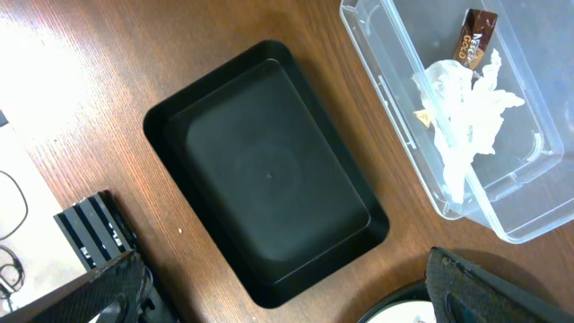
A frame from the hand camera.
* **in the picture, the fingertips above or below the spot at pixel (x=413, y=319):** above
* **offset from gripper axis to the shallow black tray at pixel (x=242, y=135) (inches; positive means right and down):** (-2, 2)
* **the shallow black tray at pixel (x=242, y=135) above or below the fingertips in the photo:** above
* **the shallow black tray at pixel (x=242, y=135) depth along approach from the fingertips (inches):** 11
